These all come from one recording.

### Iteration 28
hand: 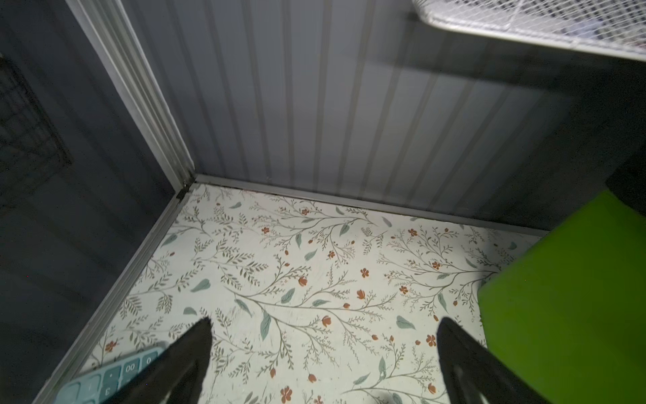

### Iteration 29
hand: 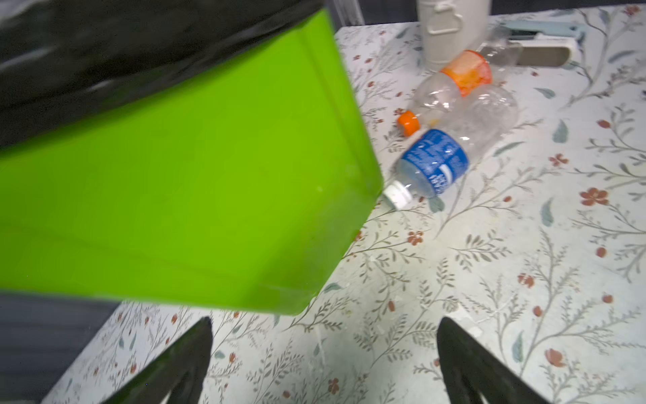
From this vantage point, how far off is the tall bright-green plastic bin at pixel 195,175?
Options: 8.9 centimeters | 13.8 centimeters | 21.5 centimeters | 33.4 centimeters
13.8 centimeters
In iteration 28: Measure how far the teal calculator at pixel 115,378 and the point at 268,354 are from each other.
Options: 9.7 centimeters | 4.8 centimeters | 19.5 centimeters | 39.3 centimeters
19.5 centimeters
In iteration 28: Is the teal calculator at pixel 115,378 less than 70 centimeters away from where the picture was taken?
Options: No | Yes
Yes
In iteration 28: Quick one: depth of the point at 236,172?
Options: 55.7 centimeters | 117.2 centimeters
55.7 centimeters
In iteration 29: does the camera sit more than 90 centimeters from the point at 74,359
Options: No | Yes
No
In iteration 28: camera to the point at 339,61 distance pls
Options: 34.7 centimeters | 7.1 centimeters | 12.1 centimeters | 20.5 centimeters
34.7 centimeters
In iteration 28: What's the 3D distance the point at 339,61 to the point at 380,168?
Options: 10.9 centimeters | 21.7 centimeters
21.7 centimeters
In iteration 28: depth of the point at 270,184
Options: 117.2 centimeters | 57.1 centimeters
57.1 centimeters
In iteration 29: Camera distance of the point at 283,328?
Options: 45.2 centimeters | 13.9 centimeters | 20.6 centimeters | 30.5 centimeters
30.5 centimeters
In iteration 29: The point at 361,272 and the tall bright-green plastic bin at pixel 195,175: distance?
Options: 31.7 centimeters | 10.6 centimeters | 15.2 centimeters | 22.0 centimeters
22.0 centimeters
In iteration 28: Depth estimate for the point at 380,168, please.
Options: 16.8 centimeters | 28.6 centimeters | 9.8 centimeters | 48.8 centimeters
48.8 centimeters
